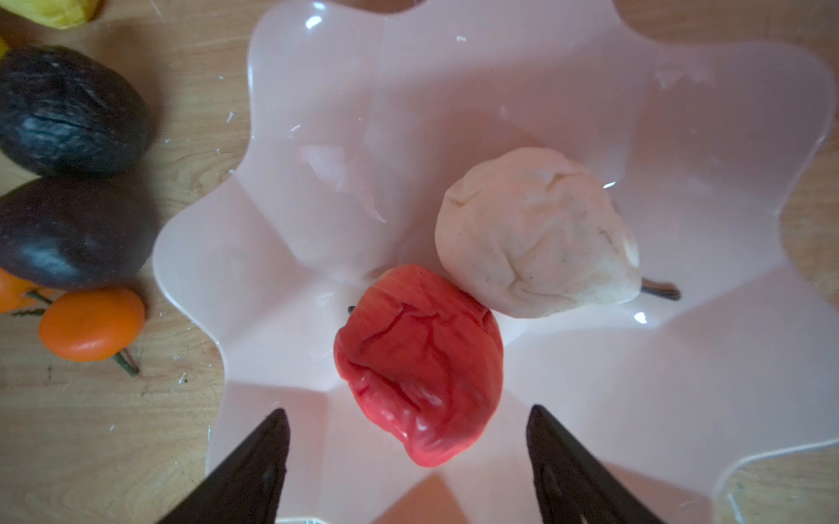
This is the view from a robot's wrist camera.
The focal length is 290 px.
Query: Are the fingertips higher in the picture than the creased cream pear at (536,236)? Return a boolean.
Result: false
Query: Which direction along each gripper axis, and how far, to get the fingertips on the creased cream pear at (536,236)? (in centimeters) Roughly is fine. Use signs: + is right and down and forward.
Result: 5, -5, 3
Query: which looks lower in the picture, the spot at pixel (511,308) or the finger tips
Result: the finger tips
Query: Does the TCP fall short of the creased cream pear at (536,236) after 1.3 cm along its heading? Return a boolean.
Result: true
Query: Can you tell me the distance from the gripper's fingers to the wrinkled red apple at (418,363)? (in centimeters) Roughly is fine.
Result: 2
